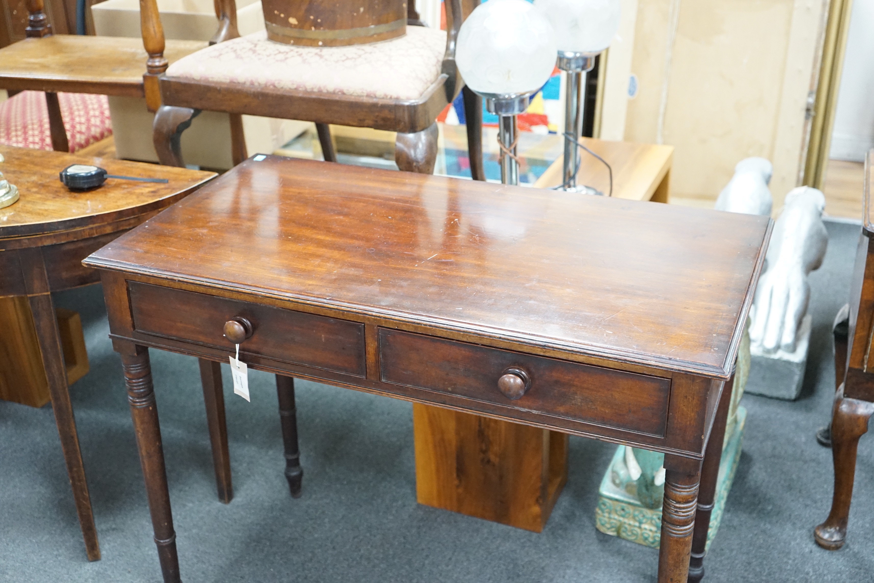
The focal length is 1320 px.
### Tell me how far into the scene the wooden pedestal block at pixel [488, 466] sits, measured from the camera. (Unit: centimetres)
253.9 centimetres

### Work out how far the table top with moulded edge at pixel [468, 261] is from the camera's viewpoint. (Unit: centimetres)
204.2 centimetres

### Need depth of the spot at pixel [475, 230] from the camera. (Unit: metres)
2.140 metres

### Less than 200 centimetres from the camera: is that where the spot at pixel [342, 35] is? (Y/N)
N

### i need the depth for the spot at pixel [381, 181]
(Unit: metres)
2.342 metres

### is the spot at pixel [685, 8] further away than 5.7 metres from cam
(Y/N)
N

